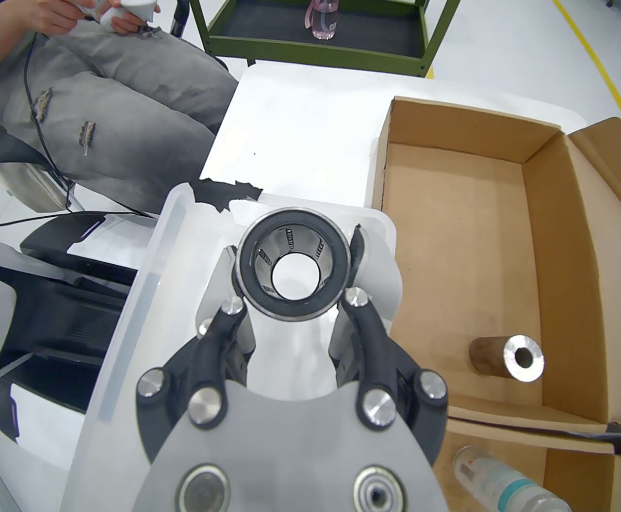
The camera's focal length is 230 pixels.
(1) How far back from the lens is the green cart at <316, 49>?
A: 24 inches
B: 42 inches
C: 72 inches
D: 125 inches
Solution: A
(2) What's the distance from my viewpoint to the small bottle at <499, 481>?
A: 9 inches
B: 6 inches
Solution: B
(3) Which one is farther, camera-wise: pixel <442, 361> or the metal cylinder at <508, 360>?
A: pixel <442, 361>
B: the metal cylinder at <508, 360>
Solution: A
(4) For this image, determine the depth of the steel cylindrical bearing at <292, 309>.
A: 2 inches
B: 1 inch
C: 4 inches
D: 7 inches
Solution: C
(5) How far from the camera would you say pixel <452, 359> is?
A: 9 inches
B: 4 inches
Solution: A
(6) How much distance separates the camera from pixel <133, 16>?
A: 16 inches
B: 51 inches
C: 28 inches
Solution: A
